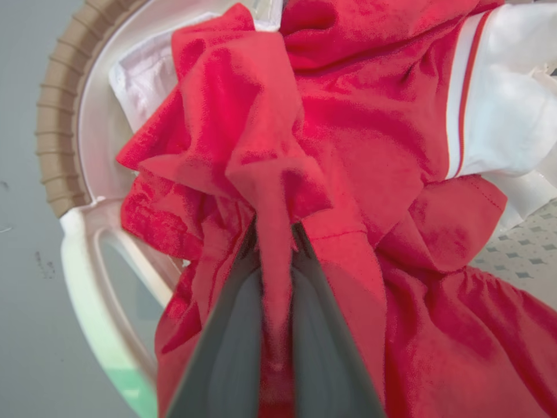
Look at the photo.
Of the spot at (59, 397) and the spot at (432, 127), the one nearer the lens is the spot at (432, 127).
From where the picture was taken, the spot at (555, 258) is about 0.16 m away.
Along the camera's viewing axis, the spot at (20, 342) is 0.24 m out.
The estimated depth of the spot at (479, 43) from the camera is 0.14 m.
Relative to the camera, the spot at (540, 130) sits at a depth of 0.15 m.
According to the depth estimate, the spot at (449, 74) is 0.14 m from the camera.
